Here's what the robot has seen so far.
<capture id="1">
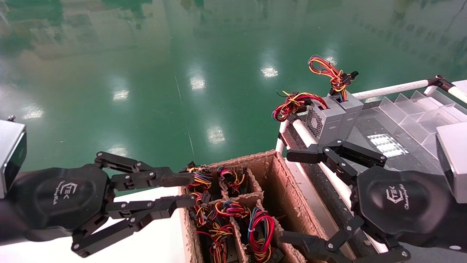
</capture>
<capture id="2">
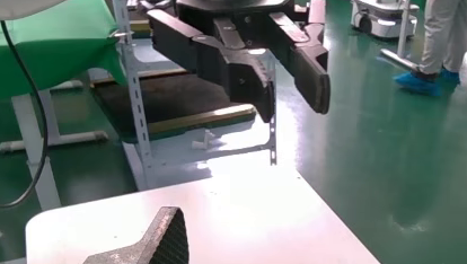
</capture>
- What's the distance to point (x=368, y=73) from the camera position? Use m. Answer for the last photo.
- Approx. 3.31 m.
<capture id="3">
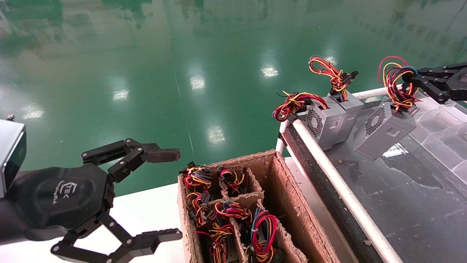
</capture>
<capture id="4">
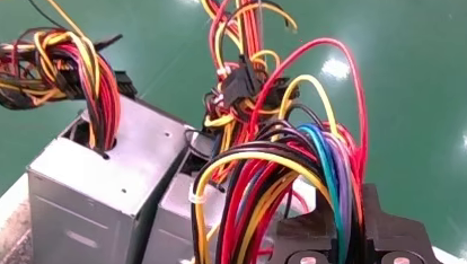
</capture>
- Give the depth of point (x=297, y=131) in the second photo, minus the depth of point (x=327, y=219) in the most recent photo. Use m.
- 2.47 m.
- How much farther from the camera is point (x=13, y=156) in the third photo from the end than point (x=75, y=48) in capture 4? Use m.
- 2.10 m.
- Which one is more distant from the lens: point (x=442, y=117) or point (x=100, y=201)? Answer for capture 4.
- Point (x=442, y=117).
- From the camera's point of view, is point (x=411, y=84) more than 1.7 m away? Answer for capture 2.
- Yes.
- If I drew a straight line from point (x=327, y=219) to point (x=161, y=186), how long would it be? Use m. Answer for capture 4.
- Approx. 0.20 m.
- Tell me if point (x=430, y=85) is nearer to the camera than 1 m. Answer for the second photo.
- No.
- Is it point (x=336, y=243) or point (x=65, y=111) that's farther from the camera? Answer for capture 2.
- Point (x=65, y=111).
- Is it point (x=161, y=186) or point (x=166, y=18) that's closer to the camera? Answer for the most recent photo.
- Point (x=161, y=186).
